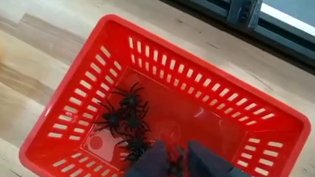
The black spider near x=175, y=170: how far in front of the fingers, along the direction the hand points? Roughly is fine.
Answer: Approximately 56 mm
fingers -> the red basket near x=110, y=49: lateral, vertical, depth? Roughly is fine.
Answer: Left 48 mm, up 45 mm, forward 68 mm
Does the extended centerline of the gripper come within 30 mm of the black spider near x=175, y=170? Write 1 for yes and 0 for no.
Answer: 0
